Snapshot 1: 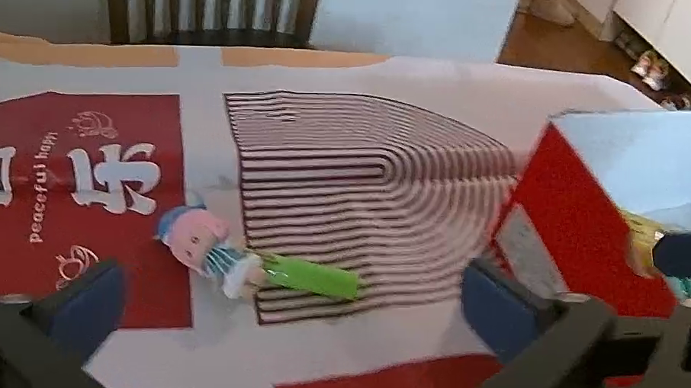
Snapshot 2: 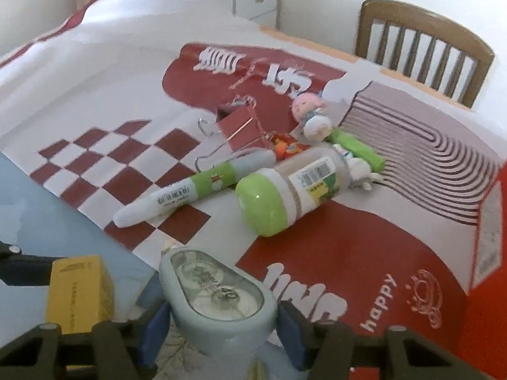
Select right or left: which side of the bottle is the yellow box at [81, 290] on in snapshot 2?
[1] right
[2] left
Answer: 2
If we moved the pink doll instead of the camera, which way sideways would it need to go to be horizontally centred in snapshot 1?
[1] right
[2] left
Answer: 1
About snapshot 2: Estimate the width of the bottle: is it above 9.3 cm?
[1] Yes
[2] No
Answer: 2
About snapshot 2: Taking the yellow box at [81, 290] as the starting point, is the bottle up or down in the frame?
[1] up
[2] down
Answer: 1
